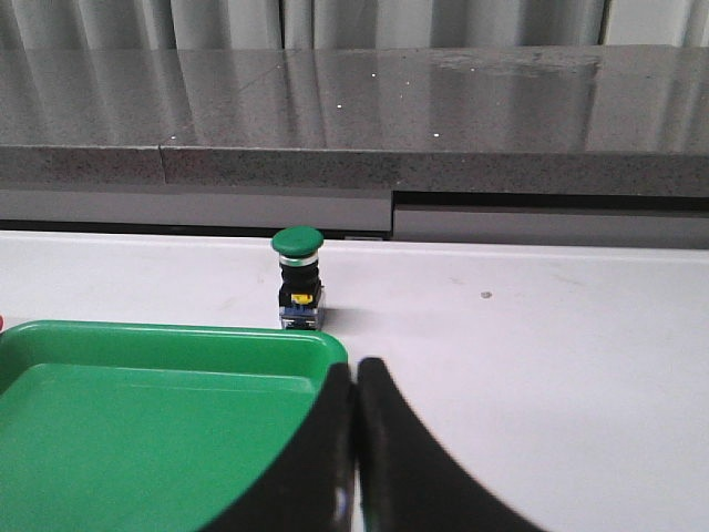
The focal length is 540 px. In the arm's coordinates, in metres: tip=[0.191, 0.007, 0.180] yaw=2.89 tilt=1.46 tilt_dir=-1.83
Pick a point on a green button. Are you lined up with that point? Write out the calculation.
Green button: pixel (297, 277)
Spot straight below the gripper: below the picture
Gap right in the picture ≈ -0.046 m
Gap up in the picture ≈ 0.258 m
Picture right, in the arm's axes = (cos(yaw), sin(yaw)) = (cos(2.89), sin(2.89)) = (-0.969, 0.249)
Picture up, in the arm's axes = (-sin(yaw), cos(yaw)) = (-0.249, -0.969)
Move = gap right × picture right + gap up × picture up = -0.046 × (-0.969, 0.249) + 0.258 × (-0.249, -0.969) = (-0.020, -0.261) m
New position = tip + move = (0.191, 0.007) + (-0.020, -0.261) = (0.171, -0.254) m
Length of the move = √((-0.020)² + (-0.261)²) = 0.262 m
Lined up (within 0.02 m)? 0.262 ≥ 0.02, so no
